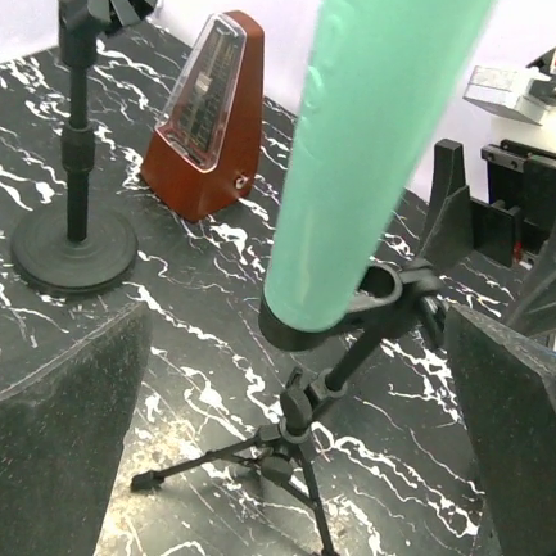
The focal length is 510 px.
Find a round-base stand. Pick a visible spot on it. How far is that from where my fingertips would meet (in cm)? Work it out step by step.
Where the fingertips would meet: pixel (297, 316), depth ≈ 14.9 cm
Round-base stand: pixel (58, 266), depth ≈ 43.7 cm
Ahead = object depth − fingertip depth = 43.7 − 14.9 = 28.8 cm
Right of the fingertips ≈ -21.2 cm
Down from the fingertips ≈ -0.8 cm
Straight-line distance = √(ahead² + right² + down²) = √(28.8² + (-21.2)² + (-0.8)²) = 35.8 cm
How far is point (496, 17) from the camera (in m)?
0.576
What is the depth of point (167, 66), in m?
0.705
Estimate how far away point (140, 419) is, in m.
0.397
